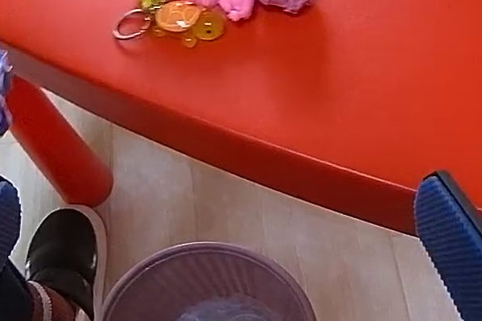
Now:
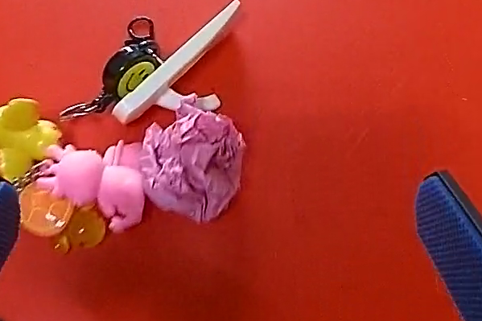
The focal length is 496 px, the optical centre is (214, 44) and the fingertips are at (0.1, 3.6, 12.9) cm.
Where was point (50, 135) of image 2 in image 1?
out of view
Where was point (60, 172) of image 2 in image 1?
out of view
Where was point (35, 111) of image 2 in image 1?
out of view
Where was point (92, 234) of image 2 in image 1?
[215, 27]
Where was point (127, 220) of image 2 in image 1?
[241, 12]
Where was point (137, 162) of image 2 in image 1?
out of view
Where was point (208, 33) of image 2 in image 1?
out of view
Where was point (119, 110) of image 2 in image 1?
out of view
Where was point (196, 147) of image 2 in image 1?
out of view
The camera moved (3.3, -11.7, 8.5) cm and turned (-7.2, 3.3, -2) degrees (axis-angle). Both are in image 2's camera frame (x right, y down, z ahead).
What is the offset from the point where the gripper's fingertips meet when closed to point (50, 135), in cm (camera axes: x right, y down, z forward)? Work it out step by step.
Match in image 1: out of view, so can't triangulate
Depth ≈ 19.7 cm
Right of the camera ≈ -6.8 cm
Down from the camera ≈ 3.8 cm
Offset = (right, down, depth) − fingertips = (-6.8, 3.8, 19.7) − (0.1, 3.6, 12.9) = (-6.9, 0.2, 6.8) cm
Between the fingers? no
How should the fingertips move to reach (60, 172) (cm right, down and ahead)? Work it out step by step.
Match in image 1: out of view, so can't triangulate
Depth ≈ 18.2 cm
Right of the camera ≈ -6.0 cm
Down from the camera ≈ 5.0 cm
Offset = (right, down, depth) − fingertips = (-6.0, 5.0, 18.2) − (0.1, 3.6, 12.9) = (-6.1, 1.4, 5.3) cm
Between the fingers? no
